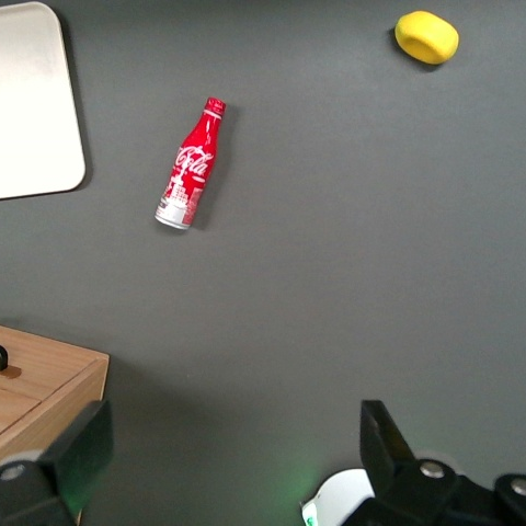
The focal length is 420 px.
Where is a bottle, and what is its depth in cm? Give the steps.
Location: (195, 156)
Endpoints: (171, 226), (217, 98)
Span in the image = √((217 − 171)² + (226 − 98)²) = 136 px
True span ≈ 18.9 cm
Distance from the camera = focal length × true span ÷ span in the image = 420 × 18.9 ÷ 136 = 58.4 cm
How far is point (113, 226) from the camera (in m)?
0.66
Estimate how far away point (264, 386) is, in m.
0.68
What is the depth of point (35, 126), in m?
0.64
